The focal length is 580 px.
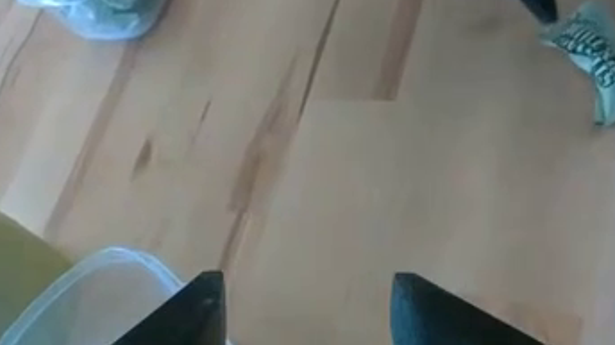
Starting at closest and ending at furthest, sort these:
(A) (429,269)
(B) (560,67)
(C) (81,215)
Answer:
(A) (429,269)
(B) (560,67)
(C) (81,215)

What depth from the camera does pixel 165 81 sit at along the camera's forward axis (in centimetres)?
32.6

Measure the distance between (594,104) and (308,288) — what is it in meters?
0.134

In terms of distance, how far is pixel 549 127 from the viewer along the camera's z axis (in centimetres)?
23.8

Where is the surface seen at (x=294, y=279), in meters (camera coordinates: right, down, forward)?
(-0.006, 0.046, 0.246)

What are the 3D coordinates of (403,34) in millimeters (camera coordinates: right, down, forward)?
(45, -65, 283)

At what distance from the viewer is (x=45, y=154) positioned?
33.4 centimetres

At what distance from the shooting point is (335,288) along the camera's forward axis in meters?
0.238

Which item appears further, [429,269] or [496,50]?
[496,50]

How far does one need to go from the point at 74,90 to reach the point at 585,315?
11.74 inches

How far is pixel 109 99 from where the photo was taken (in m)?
0.335

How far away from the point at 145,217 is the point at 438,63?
15.9 cm

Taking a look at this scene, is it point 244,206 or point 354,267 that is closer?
point 354,267

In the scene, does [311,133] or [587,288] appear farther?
[311,133]

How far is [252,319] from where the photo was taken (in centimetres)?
24.4

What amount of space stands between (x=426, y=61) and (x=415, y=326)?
7.79 inches

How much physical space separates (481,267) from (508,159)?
46 millimetres

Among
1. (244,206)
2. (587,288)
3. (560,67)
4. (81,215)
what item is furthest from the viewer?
(81,215)

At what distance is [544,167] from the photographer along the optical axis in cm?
23.2

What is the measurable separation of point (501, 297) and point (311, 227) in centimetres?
8.1

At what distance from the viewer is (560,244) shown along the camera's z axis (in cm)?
21.7

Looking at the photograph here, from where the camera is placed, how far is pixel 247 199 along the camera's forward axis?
27.1 cm

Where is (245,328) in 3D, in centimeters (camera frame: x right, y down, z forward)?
(-2.7, 6.6, 24.3)
